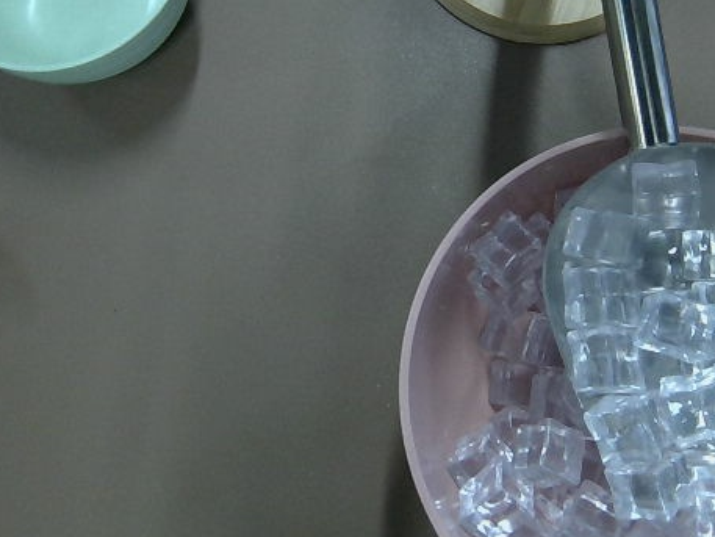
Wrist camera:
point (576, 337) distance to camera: 27 cm
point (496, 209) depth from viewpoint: 29 cm
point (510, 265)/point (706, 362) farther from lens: point (510, 265)
